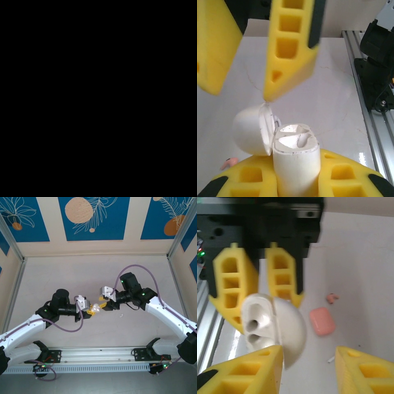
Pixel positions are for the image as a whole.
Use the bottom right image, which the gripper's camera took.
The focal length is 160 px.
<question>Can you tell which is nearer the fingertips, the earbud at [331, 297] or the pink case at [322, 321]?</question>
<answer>Closest is the pink case.</answer>
